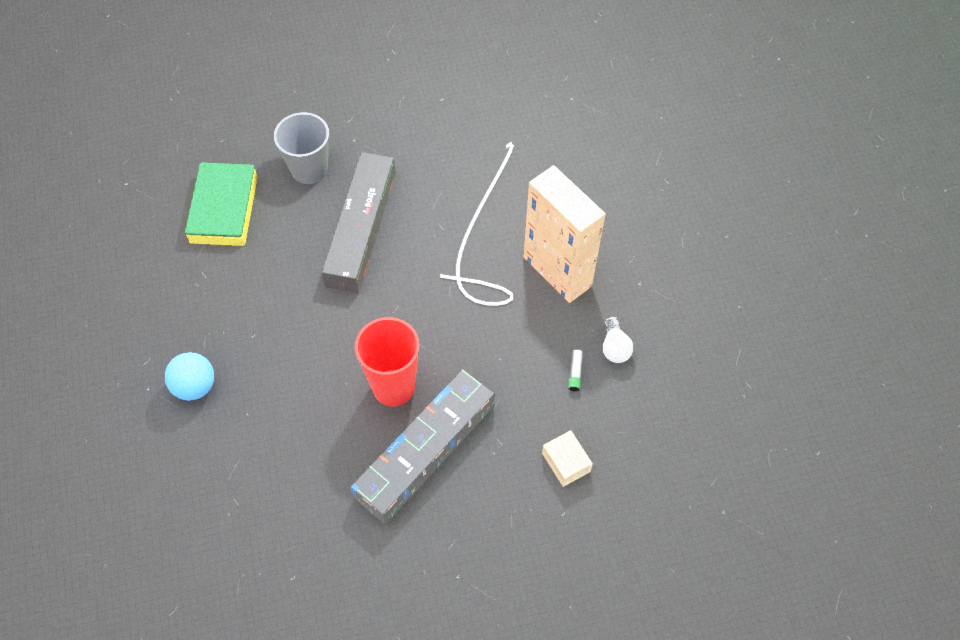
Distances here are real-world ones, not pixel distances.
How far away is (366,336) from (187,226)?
32.2 centimetres

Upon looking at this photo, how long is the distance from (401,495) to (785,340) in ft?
1.69

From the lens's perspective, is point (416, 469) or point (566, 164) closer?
point (416, 469)

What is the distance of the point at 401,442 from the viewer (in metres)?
1.22

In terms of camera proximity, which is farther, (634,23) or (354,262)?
(634,23)

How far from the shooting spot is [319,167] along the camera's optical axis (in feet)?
4.62

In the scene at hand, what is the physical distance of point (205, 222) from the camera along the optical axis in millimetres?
1376

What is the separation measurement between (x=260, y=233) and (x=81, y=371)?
0.926ft

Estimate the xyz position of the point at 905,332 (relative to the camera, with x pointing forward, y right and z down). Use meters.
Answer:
(1.334, 0.531, 0.016)

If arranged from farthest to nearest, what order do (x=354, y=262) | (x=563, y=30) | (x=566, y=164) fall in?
(x=563, y=30) > (x=566, y=164) > (x=354, y=262)

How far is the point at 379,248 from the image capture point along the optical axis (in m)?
1.39

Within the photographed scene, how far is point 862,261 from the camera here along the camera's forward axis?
1383mm

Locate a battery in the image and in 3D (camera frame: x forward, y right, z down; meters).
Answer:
[575,370], at (1.291, 0.115, 0.061)

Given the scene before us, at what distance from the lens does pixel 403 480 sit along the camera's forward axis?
1.20 m

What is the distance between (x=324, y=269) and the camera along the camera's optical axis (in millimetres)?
1331

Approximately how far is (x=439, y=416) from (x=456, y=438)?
3.2 centimetres

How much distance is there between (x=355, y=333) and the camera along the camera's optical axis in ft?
4.37

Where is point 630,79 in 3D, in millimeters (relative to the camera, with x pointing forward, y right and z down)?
(1527, 215, -343)
